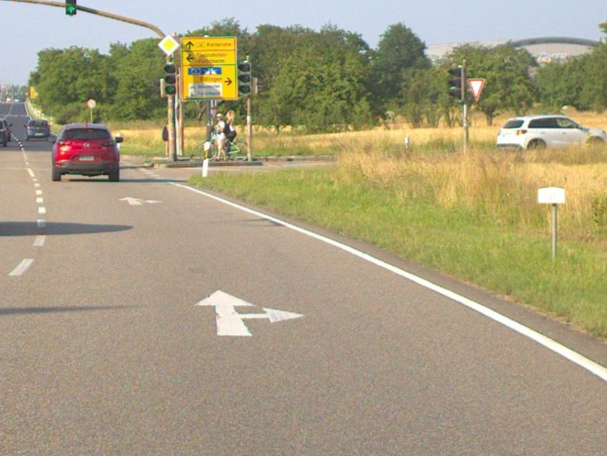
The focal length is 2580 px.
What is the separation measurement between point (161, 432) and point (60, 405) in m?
1.19

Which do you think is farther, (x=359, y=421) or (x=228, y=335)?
(x=228, y=335)

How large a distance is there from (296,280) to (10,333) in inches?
260

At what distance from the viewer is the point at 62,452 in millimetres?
11762

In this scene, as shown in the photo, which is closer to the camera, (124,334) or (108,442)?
(108,442)

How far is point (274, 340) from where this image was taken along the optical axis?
18.0 meters

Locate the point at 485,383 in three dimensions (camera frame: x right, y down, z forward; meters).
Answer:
(1.06, 0.90, 15.09)

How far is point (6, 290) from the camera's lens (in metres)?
23.0

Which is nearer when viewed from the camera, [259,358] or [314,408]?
[314,408]

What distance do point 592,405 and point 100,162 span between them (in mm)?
52670

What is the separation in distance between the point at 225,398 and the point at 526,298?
27.9 ft

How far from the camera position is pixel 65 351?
55.4 ft

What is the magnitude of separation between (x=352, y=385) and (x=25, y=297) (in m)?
7.41

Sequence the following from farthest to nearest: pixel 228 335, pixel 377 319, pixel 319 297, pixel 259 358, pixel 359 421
pixel 319 297 > pixel 377 319 > pixel 228 335 > pixel 259 358 > pixel 359 421

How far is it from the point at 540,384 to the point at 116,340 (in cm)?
382

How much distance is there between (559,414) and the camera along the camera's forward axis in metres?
13.7

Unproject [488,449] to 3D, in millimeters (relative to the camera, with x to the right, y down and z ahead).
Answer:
(858, 1016, 12033)

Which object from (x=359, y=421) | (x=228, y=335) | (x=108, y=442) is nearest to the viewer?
(x=108, y=442)

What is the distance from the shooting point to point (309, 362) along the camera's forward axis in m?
16.4

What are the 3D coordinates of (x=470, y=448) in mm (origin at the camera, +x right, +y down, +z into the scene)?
(774, 1016, 12055)

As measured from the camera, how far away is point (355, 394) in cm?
1461

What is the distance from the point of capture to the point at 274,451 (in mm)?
12067

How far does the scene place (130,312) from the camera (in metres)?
20.3
